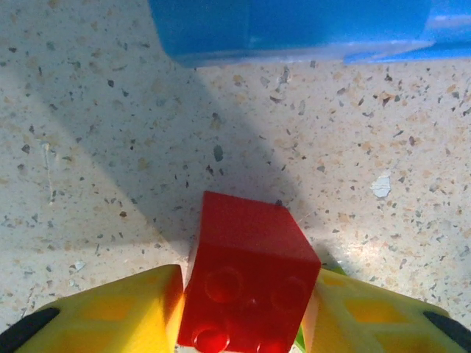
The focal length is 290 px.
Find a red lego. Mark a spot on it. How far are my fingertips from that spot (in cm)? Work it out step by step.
Where the fingertips would meet: pixel (239, 281), depth ≈ 9.3 cm
Red lego: pixel (257, 266), depth ≈ 7.2 cm
Ahead = object depth - fingertip depth = 7.2 - 9.3 = -2.1 cm
Right of the fingertips ≈ 0.4 cm
Down from the fingertips ≈ -1.1 cm
Straight-line distance = √(ahead² + right² + down²) = √((-2.1)² + 0.4² + (-1.1)²) = 2.4 cm
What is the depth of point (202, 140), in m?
0.099
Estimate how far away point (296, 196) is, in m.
0.107
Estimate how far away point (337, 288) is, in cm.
7.3
